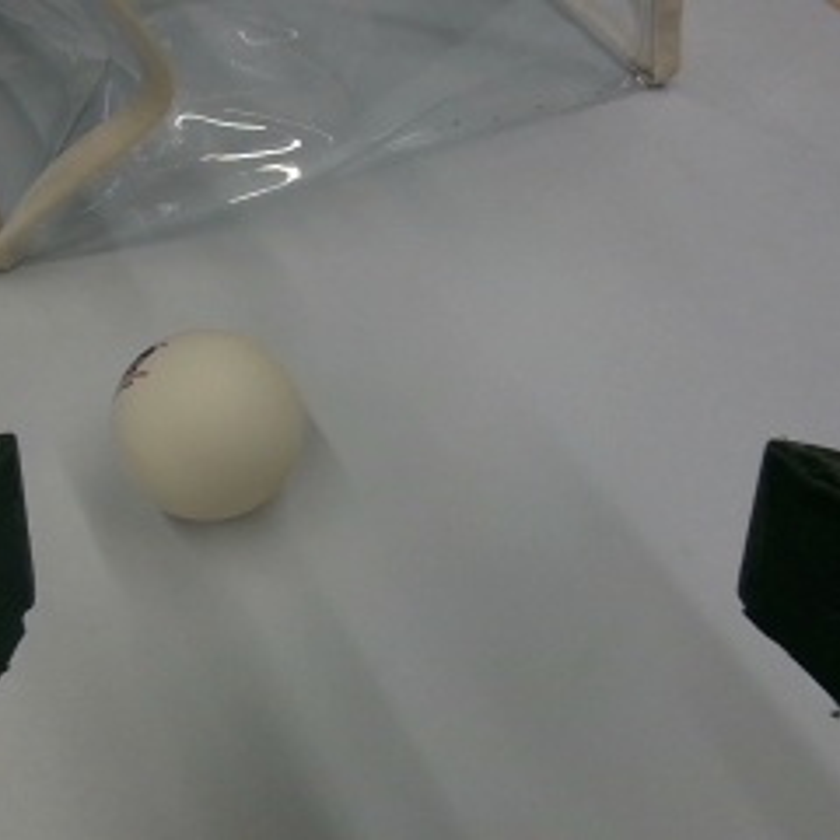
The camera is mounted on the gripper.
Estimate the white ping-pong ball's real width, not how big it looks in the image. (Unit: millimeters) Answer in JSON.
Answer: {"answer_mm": 38}
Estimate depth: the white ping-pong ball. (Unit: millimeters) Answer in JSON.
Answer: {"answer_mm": 143}
